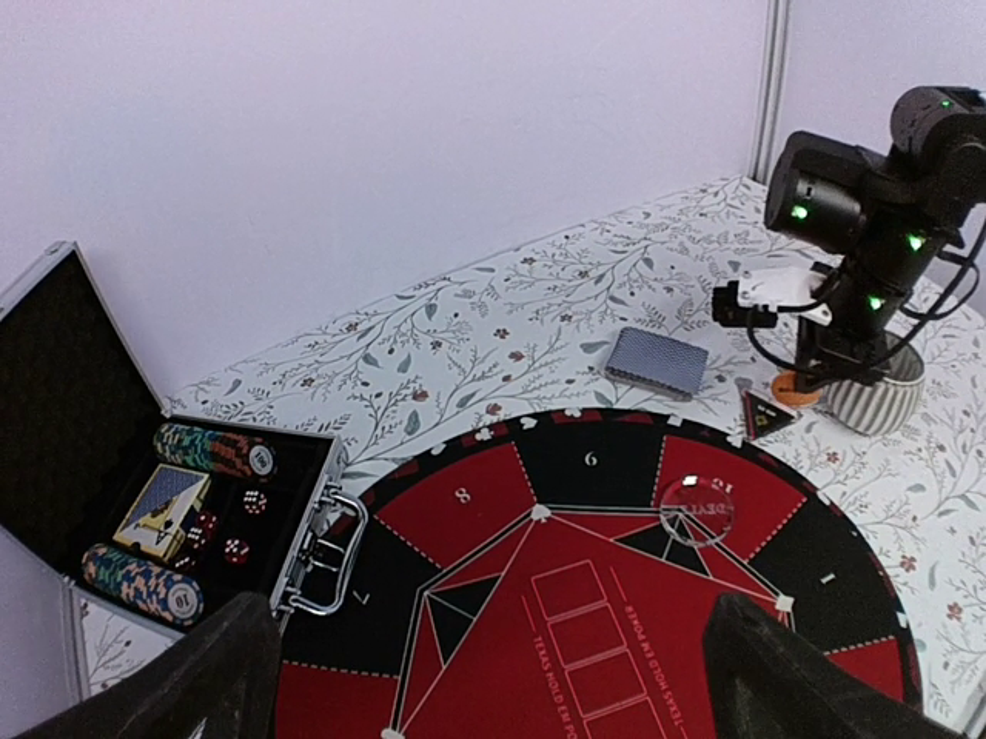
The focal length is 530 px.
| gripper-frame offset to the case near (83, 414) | 35 cm left; 11 cm down; 24 cm forward. |
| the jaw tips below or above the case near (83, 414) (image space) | Below. |
